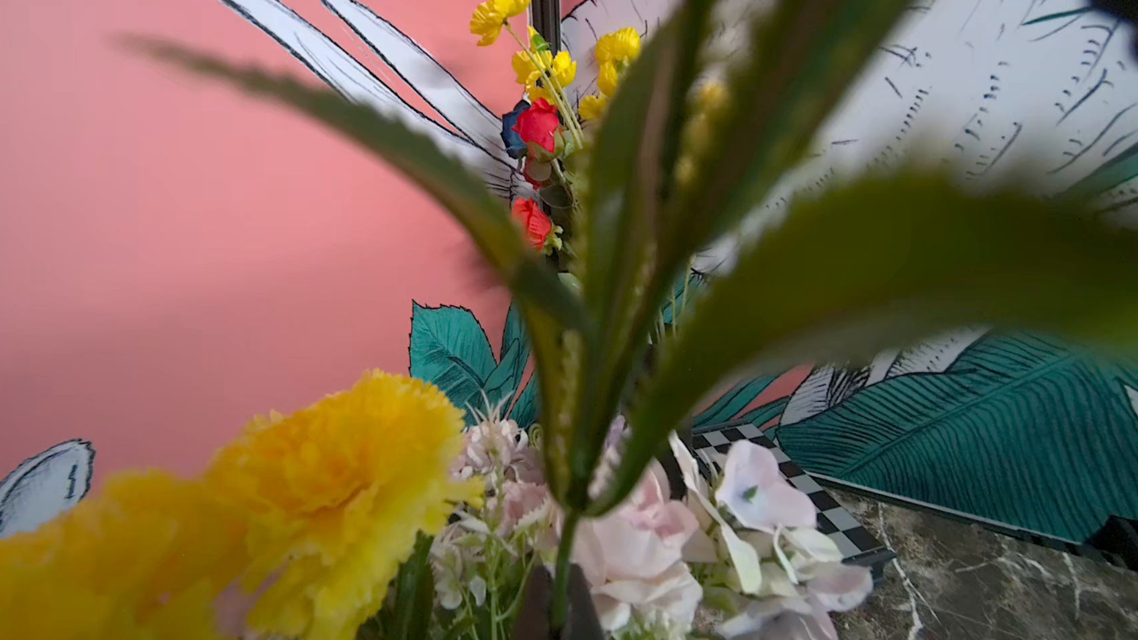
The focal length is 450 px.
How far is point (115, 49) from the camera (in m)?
0.284
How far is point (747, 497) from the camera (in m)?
0.165
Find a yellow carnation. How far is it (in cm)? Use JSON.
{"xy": [336, 477], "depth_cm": 10.0}
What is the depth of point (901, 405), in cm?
59.9
